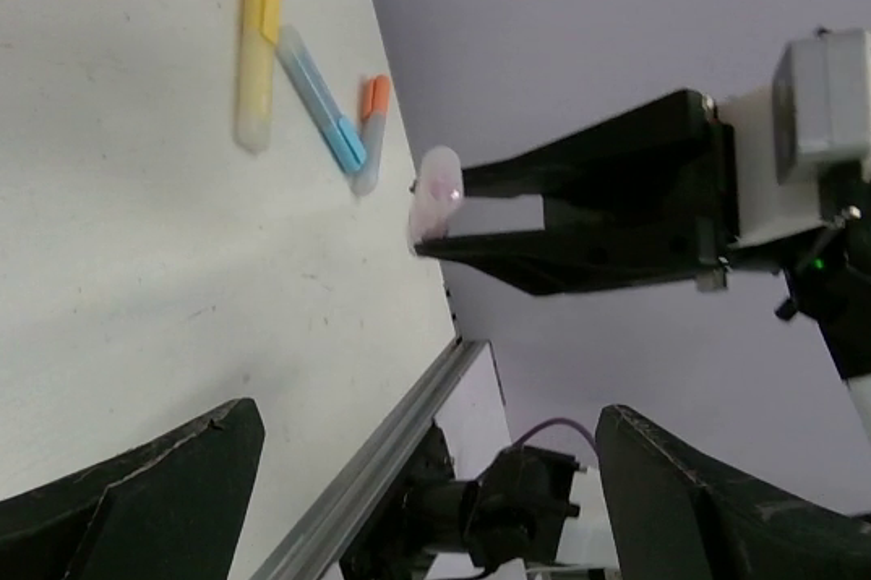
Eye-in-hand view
Question: To hold on to the yellow highlighter at 260,18 for as long as possible while panning, which way should the camera go, left or right? Answer in JSON.
Answer: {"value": "left"}

Question: Which answer, right or left, is the true side of the gripper where the yellow highlighter at 260,18 sits in the camera view? Answer in JSON.
Answer: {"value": "left"}

